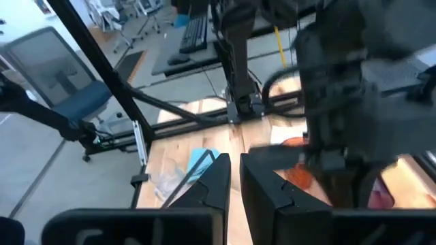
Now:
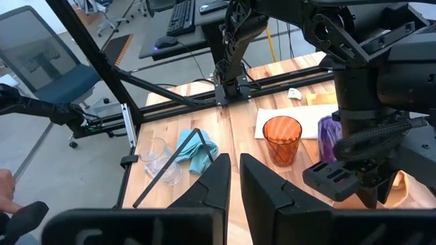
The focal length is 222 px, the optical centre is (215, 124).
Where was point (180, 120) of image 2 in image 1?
[191, 137]
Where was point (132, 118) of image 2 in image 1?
[143, 135]
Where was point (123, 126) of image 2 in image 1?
[135, 144]
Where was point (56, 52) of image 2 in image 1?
[73, 68]
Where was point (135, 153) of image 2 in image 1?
[146, 172]
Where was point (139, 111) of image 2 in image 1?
[151, 129]
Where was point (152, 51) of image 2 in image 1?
[165, 67]
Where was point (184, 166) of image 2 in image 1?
hidden
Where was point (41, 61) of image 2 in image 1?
[59, 77]
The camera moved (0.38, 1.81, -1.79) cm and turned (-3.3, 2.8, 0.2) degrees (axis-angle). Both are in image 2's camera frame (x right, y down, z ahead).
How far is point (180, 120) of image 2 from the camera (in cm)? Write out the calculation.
Match in image 1: (191, 137)
Lens distortion: small
Without the rotation = (191, 137) rotated by (3.3, -2.8, -0.2) degrees = (180, 124)
Parallax in y = 124 - 120 = 4 px, too small to triangulate
Depth ≈ 80.0 cm
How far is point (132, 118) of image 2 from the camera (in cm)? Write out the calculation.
Match in image 1: (143, 135)
Lens distortion: small
Without the rotation = (143, 135) rotated by (3.3, -2.8, -0.2) degrees = (131, 123)
Parallax in y = 123 - 118 = 5 px, too small to triangulate
Depth ≈ 80.5 cm
